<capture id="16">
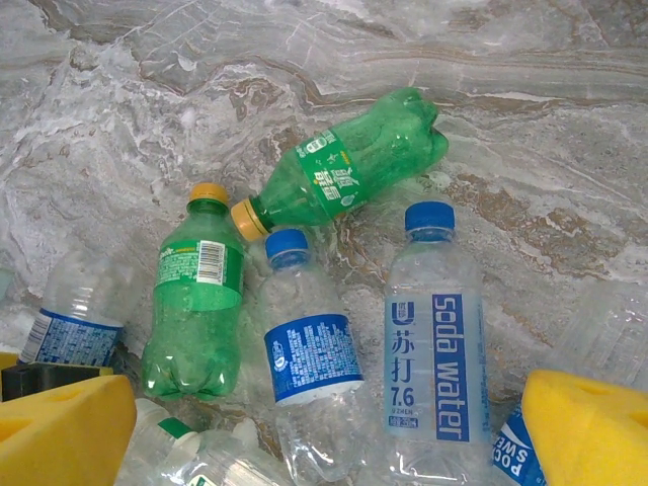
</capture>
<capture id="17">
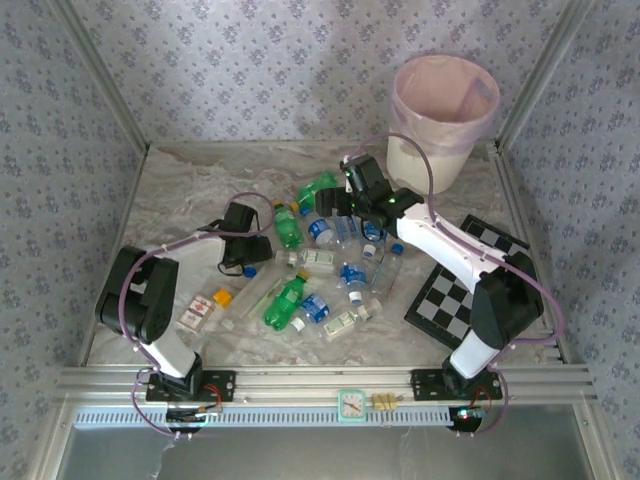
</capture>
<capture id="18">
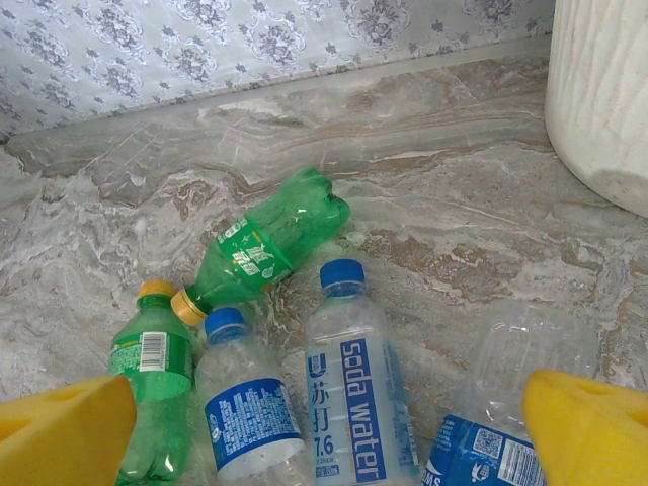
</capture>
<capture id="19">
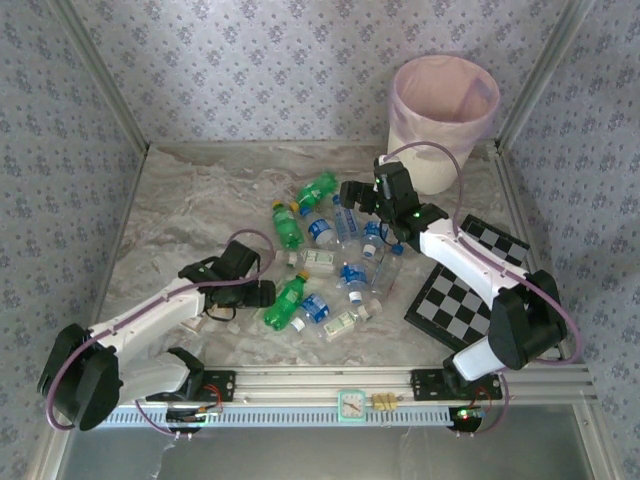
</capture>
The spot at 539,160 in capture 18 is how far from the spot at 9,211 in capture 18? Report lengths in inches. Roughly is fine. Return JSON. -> {"estimate_in": 25}
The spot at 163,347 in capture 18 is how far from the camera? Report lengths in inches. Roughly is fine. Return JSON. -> {"estimate_in": 12}
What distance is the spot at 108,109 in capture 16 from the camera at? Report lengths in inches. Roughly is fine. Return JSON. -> {"estimate_in": 16}
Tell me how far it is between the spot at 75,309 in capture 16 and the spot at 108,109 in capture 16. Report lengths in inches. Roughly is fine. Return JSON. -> {"estimate_in": 9}
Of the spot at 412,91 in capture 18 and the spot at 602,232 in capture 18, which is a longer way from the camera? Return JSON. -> {"estimate": "spot at 412,91 in capture 18"}
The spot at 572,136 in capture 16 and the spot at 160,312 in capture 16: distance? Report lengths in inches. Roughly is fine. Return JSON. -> {"estimate_in": 13}
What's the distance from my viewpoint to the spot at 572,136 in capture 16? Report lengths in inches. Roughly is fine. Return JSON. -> {"estimate_in": 12}
